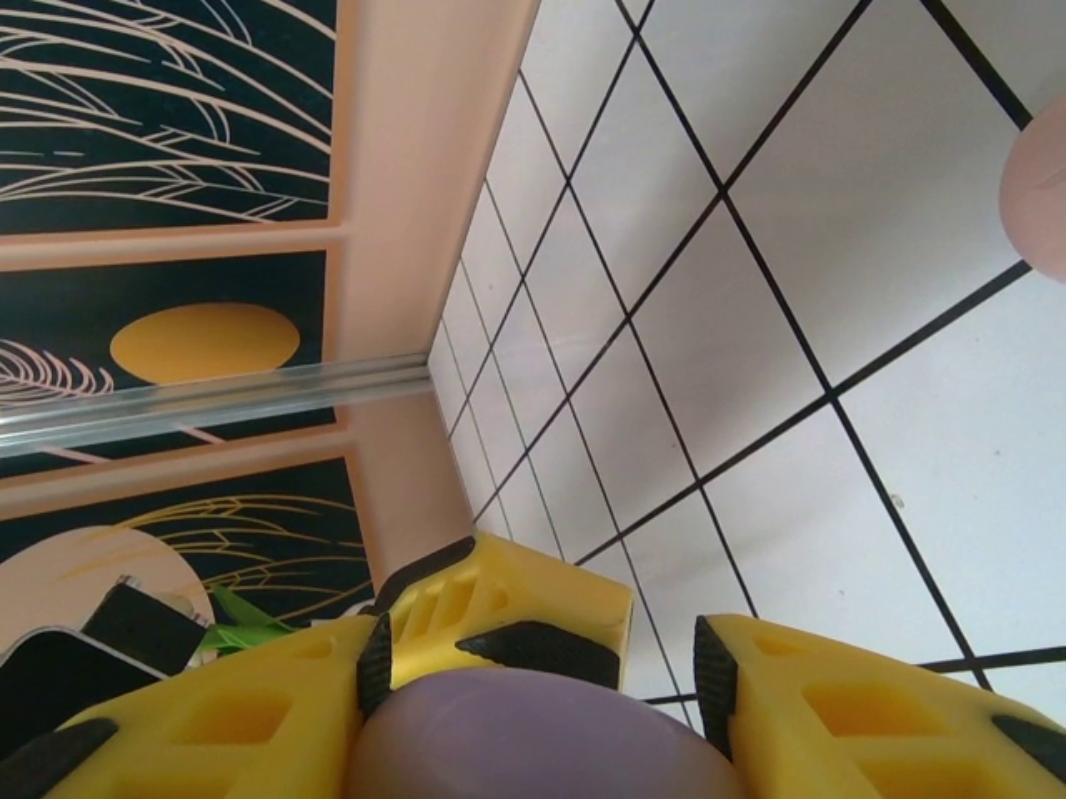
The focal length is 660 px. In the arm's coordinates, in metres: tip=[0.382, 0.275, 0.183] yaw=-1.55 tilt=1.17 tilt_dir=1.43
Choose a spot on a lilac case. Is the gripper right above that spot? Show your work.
Lilac case: pixel (533, 739)
Where the gripper would land: right of the picture
Error right in the picture: about 0.021 m (measured in the arm's xy plane; from this camera angle, the point appears left of the landing spot)
Error up in the picture: about 0.007 m
Picture right, in the arm's axes = (cos(yaw), sin(yaw)) = (cos(-1.55), sin(-1.55)) = (0.021, -1.000)
Picture up, in the arm's axes = (-sin(yaw), cos(yaw)) = (1.000, 0.021)
Move = error right * picture right + error up * picture up = 0.021 * (0.021, -1.000) + 0.007 * (1.000, 0.021) = (0.007, -0.021) m
Goal = tip + move = (0.382, 0.275) + (0.007, -0.021) = (0.389, 0.254) m
Length of the move = sqrt(0.007^2 + (-0.021)^2) = 0.022 m
Lined up (within 0.02 m)? 0.022 >= 0.02, so no
